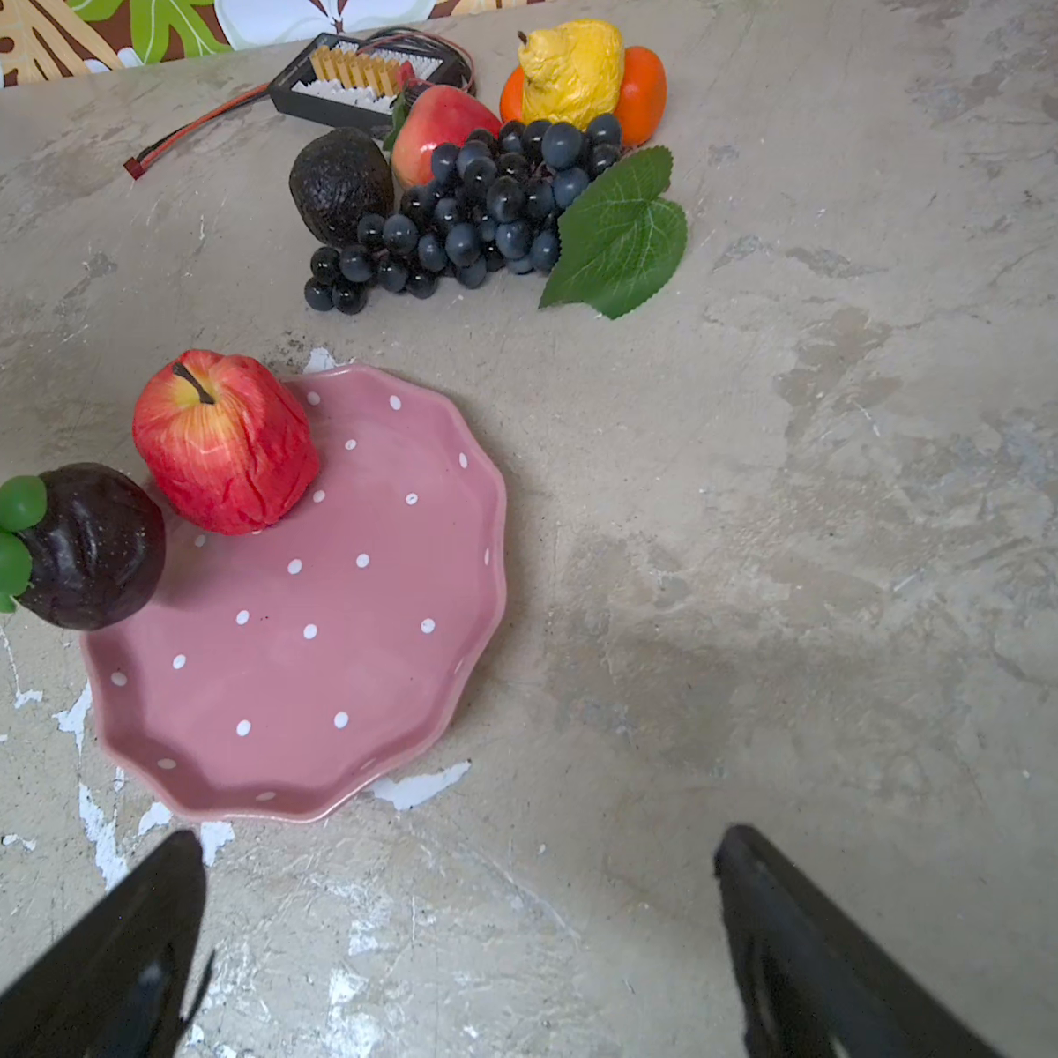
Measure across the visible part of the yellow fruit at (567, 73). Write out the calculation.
Real size ≈ 5.3 cm
Opposite edges: (518, 70), (623, 77)
Size in pixels = √((623 − 518)² + (77 − 70)²) = 105 px
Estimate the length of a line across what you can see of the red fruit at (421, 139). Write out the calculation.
Real size ≈ 5.7 cm
Opposite edges: (391, 162), (476, 99)
Size in pixels = √((476 − 391)² + (162 − 99)²) = 106 px
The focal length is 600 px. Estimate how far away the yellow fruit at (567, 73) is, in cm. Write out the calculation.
Depth = focal length × real size ÷ size in pixels = 600 × 5.3 ÷ 105 = 30.3 cm
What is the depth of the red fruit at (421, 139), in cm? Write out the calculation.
Depth = focal length × real size ÷ size in pixels = 600 × 5.7 ÷ 106 = 32.3 cm
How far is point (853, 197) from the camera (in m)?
0.300
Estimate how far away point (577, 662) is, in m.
0.234
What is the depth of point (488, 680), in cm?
23.9
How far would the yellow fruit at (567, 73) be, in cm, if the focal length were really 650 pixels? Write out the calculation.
Depth = focal length × real size ÷ size in pixels = 650 × 5.3 ÷ 105 = 32.8 cm
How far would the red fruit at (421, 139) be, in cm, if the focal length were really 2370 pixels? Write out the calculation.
Depth = focal length × real size ÷ size in pixels = 2370 × 5.7 ÷ 106 = 127.4 cm
